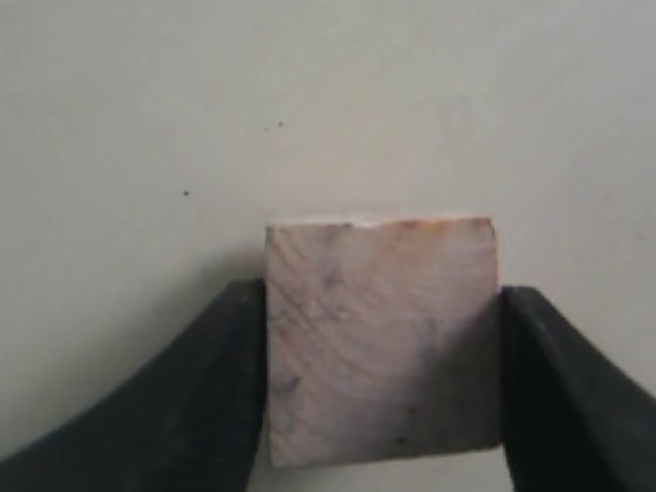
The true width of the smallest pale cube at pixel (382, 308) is 3.7 cm.
